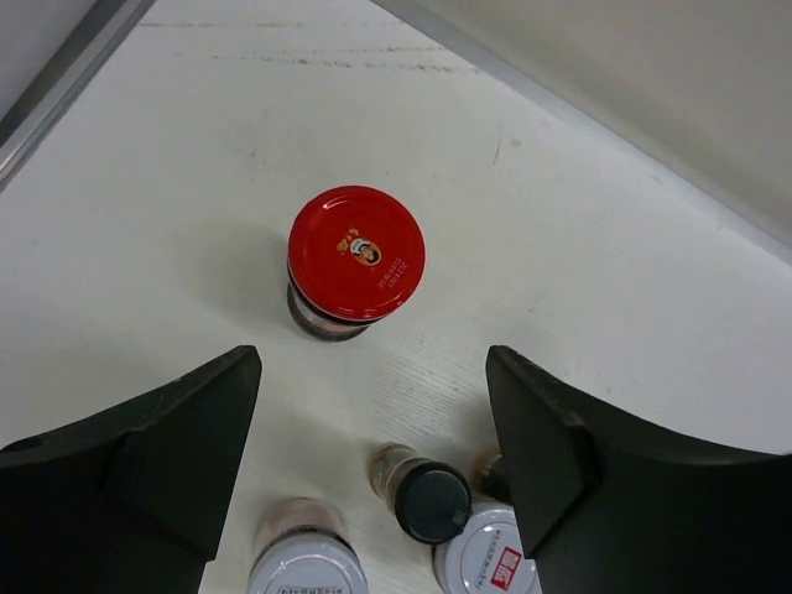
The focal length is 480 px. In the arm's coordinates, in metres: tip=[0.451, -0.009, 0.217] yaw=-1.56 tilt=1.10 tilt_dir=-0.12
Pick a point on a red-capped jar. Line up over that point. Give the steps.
Red-capped jar: pixel (355, 241)
Where the gripper would land: (312, 384)
Gap right in the picture ≈ 0.007 m
Gap up in the picture ≈ 0.060 m
Picture right, in the arm's axes = (cos(yaw), sin(yaw)) = (cos(-1.56), sin(-1.56)) = (0.011, -1.000)
Picture up, in the arm's axes = (-sin(yaw), cos(yaw)) = (1.000, 0.011)
Move = gap right × picture right + gap up × picture up = 0.007 × (0.011, -1.000) + 0.060 × (1.000, 0.011) = (0.060, -0.006) m
Goal = tip + move = (0.451, -0.009) + (0.060, -0.006) = (0.511, -0.015) m
Length of the move = √(0.060² + (-0.006)²) = 0.060 m
Already lined up (within 0.02 m)? 0.060 ≥ 0.02, so no
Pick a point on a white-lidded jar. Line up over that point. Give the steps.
White-lidded jar: pixel (483, 562)
Where the gripper would land: (312, 384)
Gap right in the picture ≈ 0.084 m
Gap up in the picture ≈ -0.098 m
Picture right, in the arm's axes = (cos(yaw), sin(yaw)) = (cos(-1.56), sin(-1.56)) = (0.011, -1.000)
Picture up, in the arm's axes = (-sin(yaw), cos(yaw)) = (1.000, 0.011)
Move = gap right × picture right + gap up × picture up = 0.084 × (0.011, -1.000) + (-0.098) × (1.000, 0.011) = (-0.097, -0.085) m
Goal = tip + move = (0.451, -0.009) + (-0.097, -0.085) = (0.354, -0.094) m
Length of the move = √((-0.097)² + (-0.085)²) = 0.129 m
Already lined up (within 0.02 m)? 0.129 ≥ 0.02, so no
